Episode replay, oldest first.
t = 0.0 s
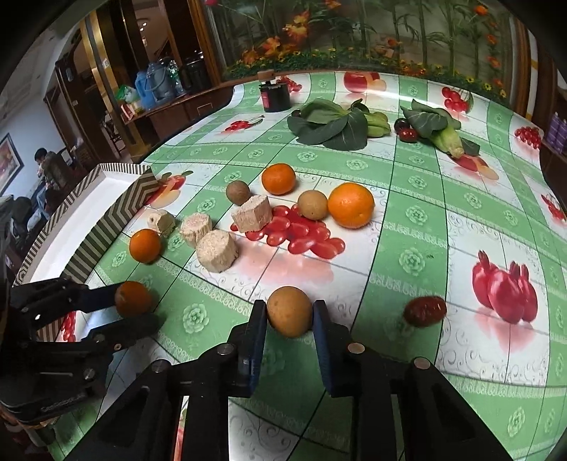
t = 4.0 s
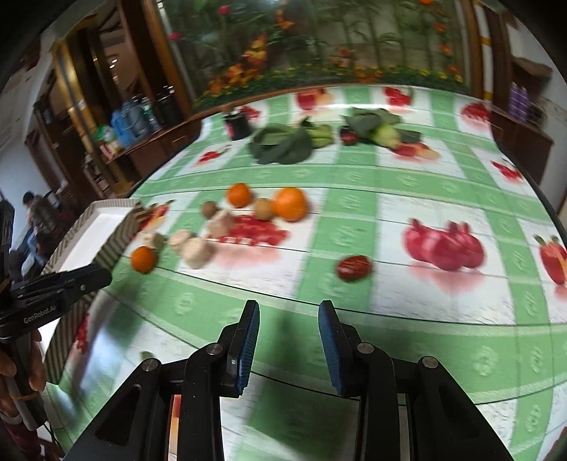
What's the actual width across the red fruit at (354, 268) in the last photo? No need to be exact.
Approximately 19 mm
